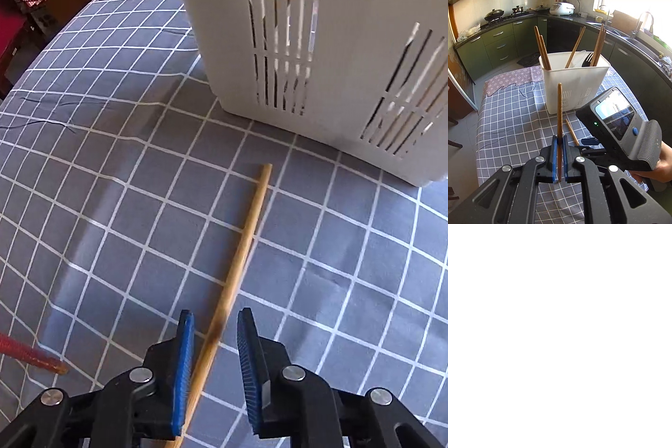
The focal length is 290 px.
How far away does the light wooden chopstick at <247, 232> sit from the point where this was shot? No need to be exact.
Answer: 14 centimetres
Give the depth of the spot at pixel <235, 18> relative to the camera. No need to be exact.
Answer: 9 centimetres
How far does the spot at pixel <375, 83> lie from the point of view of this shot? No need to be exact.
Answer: 9 centimetres
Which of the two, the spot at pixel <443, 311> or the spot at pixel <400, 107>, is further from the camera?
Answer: The spot at pixel <443, 311>
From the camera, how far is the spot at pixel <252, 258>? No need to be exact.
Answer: 14 centimetres
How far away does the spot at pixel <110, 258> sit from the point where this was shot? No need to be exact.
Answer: 15 centimetres
